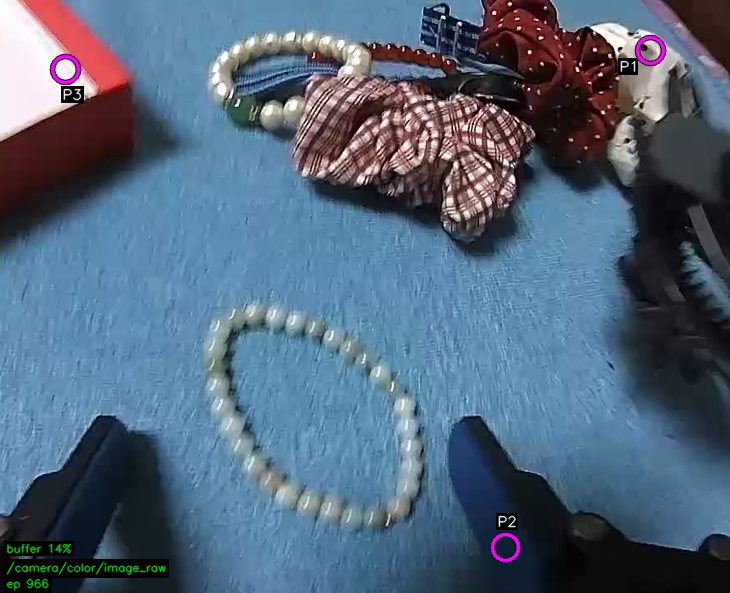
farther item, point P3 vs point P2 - point P3
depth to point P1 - 17.3 cm
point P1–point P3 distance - 24.6 cm
